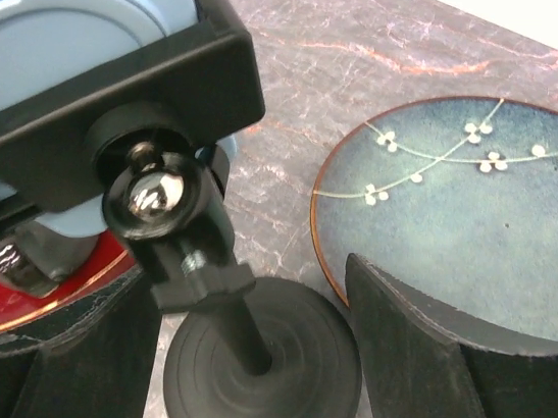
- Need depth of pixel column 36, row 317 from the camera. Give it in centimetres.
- 24.2 cm
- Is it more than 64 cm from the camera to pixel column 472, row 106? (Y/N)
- N
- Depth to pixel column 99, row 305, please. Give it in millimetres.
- 96 mm
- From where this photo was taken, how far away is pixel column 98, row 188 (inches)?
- 4.5 in
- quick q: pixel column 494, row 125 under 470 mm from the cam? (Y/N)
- Y
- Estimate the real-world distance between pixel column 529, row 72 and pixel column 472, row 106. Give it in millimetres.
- 99 mm
